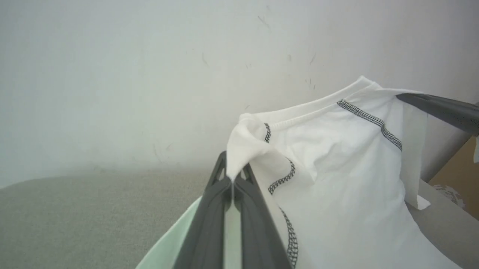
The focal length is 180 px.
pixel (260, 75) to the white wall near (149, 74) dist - 249 mm
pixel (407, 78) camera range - 535 mm
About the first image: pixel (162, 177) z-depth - 395 mm
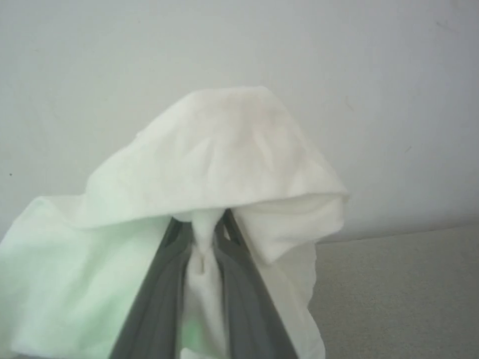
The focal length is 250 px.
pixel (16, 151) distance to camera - 436 mm
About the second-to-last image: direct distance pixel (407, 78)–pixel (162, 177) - 735 mm
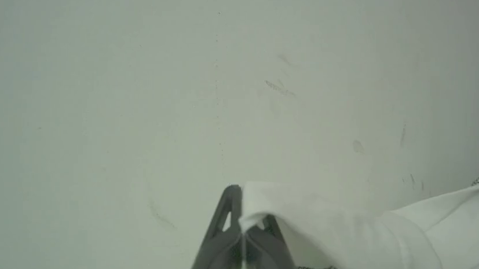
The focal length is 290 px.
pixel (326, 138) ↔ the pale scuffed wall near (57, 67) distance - 221 mm
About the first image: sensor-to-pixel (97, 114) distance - 419 mm
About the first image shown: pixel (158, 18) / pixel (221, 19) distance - 122 mm
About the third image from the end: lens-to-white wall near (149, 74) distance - 398 mm
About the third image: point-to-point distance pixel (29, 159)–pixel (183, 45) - 136 mm
